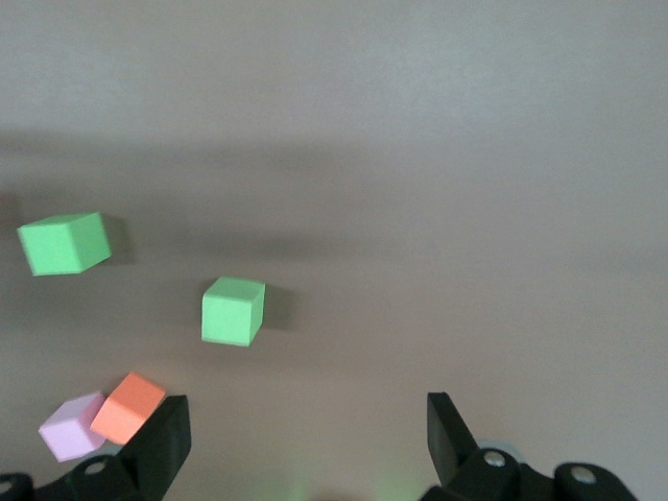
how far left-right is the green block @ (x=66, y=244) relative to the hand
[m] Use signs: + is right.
-0.301
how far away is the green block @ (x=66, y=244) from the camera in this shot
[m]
0.466
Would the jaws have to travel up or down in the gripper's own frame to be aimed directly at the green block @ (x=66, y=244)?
up
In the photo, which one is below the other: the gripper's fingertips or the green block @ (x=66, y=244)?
the gripper's fingertips
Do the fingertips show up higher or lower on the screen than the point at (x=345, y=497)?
higher
